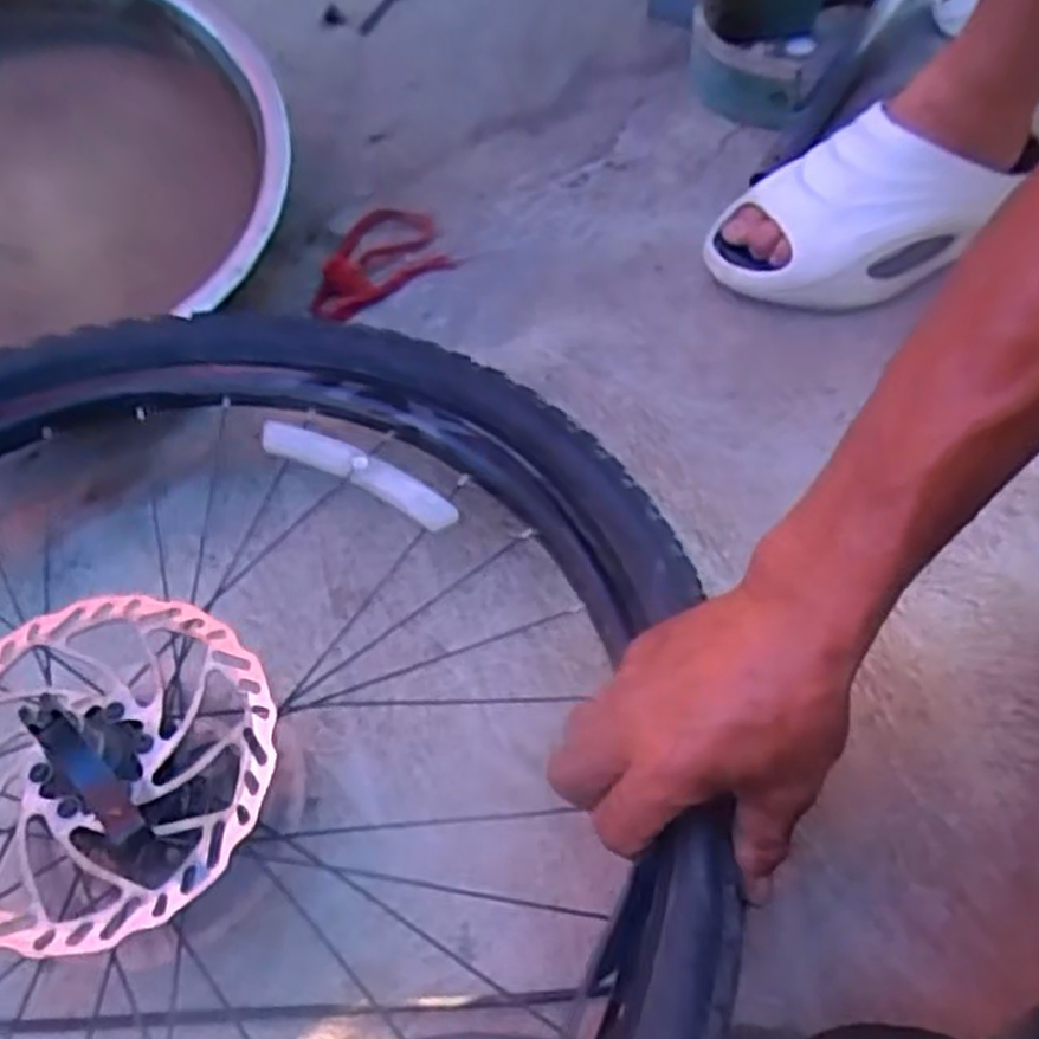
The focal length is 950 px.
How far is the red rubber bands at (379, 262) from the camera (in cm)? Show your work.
Endpoints: (315, 295), (436, 236)
Actual size ≈ 10.7 cm
Size in the image = √((436 - 315)² + (295 - 236)²) = 135 px
Depth = focal length × actual size / size in the image = 950 × 10.7 / 135 = 75.3 cm
